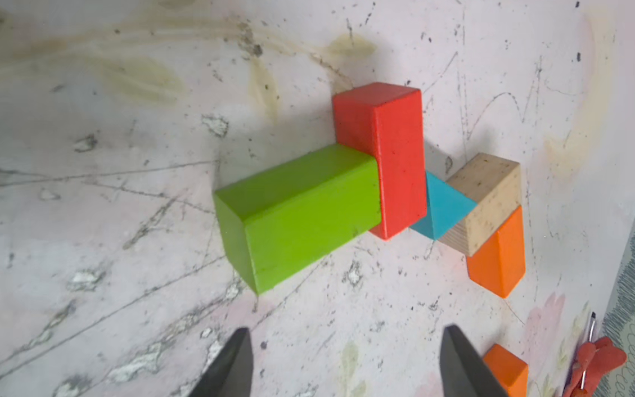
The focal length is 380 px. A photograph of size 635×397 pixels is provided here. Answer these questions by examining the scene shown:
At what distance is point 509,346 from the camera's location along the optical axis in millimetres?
373

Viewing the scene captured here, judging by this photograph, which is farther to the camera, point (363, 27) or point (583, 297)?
point (583, 297)

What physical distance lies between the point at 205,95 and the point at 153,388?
10.8 centimetres

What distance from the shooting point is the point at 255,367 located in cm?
19.2

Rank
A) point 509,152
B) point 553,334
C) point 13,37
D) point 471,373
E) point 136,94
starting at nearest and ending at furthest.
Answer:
1. point 471,373
2. point 13,37
3. point 136,94
4. point 509,152
5. point 553,334

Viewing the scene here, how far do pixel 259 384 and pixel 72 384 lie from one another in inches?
3.09

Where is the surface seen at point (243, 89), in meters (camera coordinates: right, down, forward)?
(-0.028, -0.040, 0.145)

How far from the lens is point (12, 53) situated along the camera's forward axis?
10.5 centimetres

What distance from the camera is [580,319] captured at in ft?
1.633

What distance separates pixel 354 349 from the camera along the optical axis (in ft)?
0.761

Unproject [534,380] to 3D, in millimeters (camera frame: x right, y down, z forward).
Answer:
(247, 190, 444)

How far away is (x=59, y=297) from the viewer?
13.4 centimetres

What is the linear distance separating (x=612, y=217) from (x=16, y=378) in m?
0.596

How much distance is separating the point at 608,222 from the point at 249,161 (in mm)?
524

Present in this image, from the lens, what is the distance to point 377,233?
0.576ft

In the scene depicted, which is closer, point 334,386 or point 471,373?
point 471,373

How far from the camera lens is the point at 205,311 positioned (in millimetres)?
167

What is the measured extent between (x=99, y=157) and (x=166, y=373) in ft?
0.281

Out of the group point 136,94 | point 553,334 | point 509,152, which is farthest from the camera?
point 553,334

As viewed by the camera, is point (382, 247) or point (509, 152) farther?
point (509, 152)

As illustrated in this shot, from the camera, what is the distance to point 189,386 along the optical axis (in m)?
0.174

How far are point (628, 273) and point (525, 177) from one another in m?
0.480

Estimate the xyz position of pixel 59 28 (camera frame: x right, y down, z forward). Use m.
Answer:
(-0.073, -0.046, 0.109)
